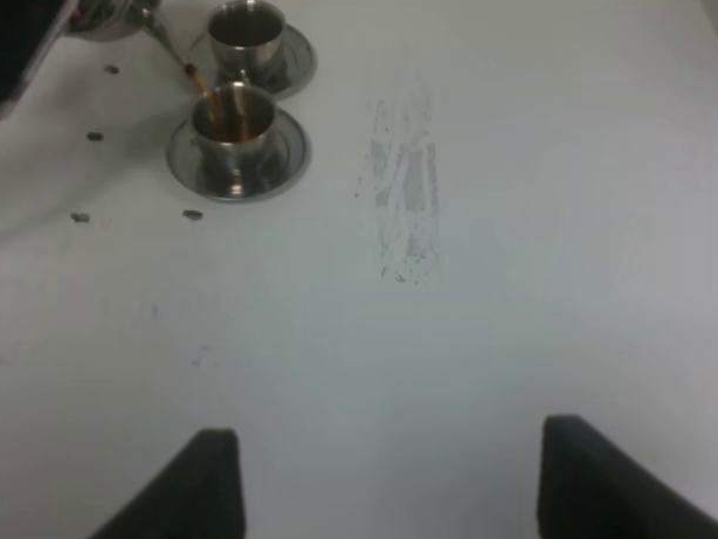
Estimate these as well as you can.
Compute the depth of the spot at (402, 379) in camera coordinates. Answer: 15.6 in.
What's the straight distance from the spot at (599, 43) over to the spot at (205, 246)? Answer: 14.2 in.
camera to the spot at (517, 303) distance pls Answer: 16.9 in.
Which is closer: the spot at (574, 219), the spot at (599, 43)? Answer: The spot at (574, 219).
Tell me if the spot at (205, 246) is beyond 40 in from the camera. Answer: No.
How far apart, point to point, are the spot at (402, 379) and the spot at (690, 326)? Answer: 6.9 in.
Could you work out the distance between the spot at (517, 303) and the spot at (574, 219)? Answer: 3.2 in.
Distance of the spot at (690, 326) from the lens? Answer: 16.7 in.
